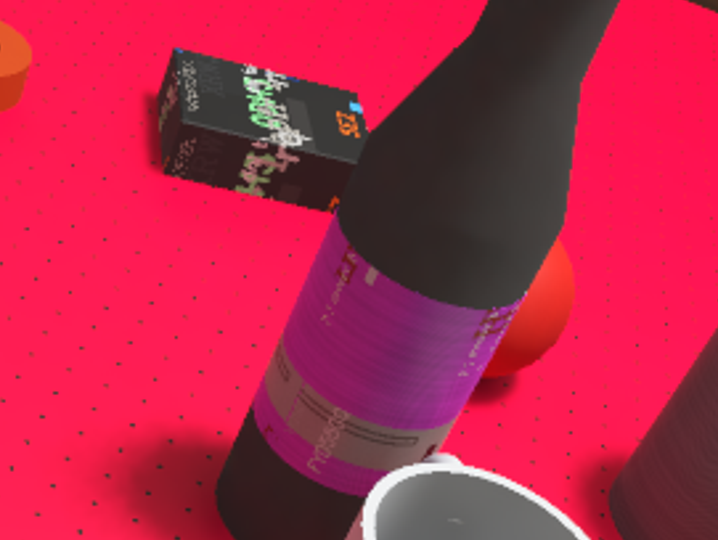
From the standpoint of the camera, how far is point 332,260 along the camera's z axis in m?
0.411

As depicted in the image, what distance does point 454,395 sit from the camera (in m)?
0.423

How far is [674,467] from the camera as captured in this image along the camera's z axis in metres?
0.516

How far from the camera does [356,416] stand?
42.0 centimetres

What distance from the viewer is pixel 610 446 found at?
1.911 ft

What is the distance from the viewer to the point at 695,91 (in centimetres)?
94.1

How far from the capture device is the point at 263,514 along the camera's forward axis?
0.448 m

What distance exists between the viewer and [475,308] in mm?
400
